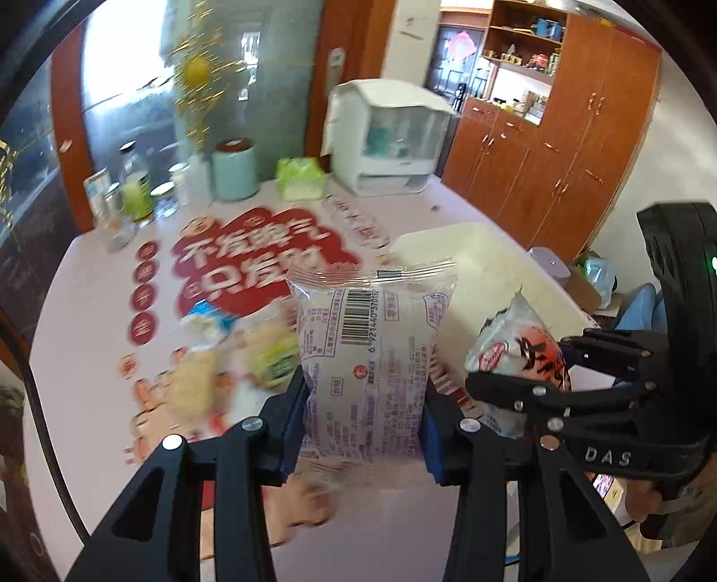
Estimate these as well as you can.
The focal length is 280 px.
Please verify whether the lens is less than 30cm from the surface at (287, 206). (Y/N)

N

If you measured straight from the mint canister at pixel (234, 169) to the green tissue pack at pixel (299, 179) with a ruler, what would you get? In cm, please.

Just about 14.9cm.

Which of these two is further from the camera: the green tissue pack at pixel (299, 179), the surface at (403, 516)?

The green tissue pack at pixel (299, 179), it's more distant.

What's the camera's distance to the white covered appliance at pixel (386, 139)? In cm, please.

Estimated at 55.3cm.

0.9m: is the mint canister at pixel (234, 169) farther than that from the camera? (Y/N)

N

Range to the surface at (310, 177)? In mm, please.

Looks like 559mm.

